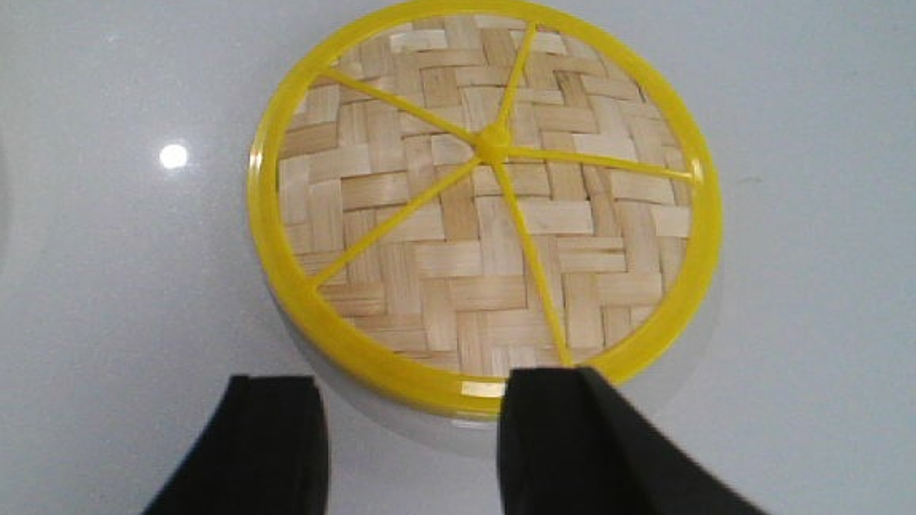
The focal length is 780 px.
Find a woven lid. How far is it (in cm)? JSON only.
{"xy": [486, 188], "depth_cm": 34.6}
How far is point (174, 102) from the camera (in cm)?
40.2
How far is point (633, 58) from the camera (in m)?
0.408
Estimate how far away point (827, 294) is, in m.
0.376
